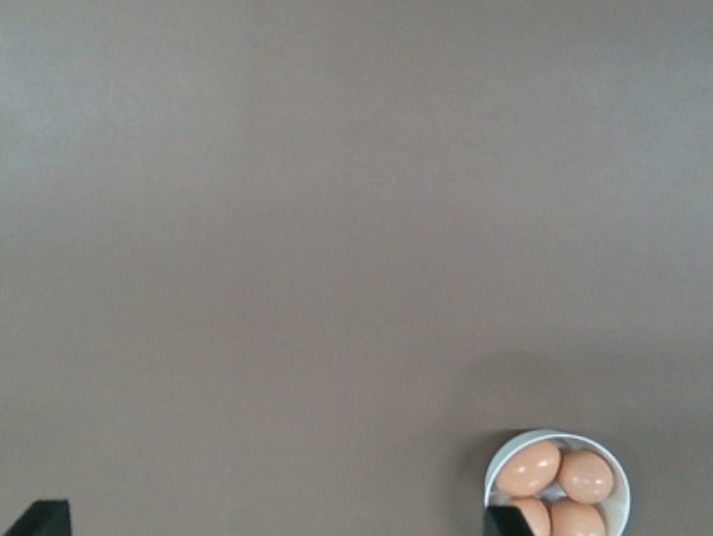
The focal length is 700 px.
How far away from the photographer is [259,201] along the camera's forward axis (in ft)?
1.887

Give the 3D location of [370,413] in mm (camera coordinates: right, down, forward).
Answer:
(11, 124, 600)

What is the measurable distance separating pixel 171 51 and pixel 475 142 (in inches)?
10.15

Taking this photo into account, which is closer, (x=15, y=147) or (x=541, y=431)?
(x=15, y=147)

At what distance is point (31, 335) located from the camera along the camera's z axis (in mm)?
577

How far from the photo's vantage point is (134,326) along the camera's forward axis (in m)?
0.581

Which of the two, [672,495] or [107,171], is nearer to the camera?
[107,171]

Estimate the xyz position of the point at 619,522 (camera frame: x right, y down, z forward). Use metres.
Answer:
(0.217, 0.210, 0.584)

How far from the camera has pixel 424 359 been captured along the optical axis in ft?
1.958

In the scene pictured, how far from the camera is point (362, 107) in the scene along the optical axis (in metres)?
0.571

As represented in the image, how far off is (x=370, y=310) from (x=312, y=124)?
16.1cm

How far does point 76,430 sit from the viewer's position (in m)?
0.588

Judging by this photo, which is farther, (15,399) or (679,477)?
(679,477)

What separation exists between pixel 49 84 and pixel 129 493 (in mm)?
350

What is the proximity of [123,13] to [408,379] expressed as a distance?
14.96 inches

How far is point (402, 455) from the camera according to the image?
1.985 ft

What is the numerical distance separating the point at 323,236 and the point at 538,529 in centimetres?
29.3

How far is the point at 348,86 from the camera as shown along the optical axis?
1.866 ft

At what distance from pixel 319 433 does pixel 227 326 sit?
12.1 centimetres

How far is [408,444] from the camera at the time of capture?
1.983 ft

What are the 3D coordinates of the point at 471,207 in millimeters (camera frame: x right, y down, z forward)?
(95, -50, 585)
